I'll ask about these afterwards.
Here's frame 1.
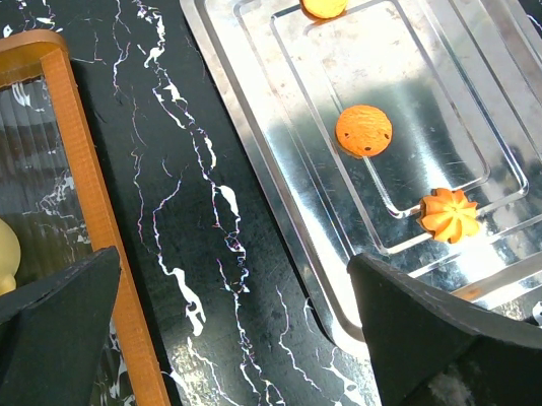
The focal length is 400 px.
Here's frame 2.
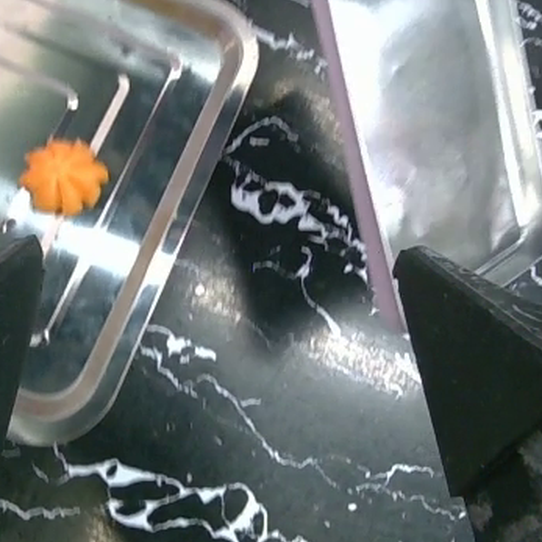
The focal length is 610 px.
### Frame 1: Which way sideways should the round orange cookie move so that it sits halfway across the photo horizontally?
left

